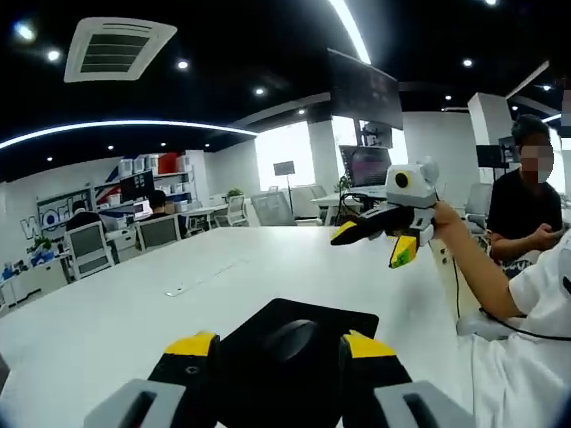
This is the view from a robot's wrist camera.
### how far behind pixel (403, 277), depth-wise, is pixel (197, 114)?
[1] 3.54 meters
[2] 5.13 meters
1

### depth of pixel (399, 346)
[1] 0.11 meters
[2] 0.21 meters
2

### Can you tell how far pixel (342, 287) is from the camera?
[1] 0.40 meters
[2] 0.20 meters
1

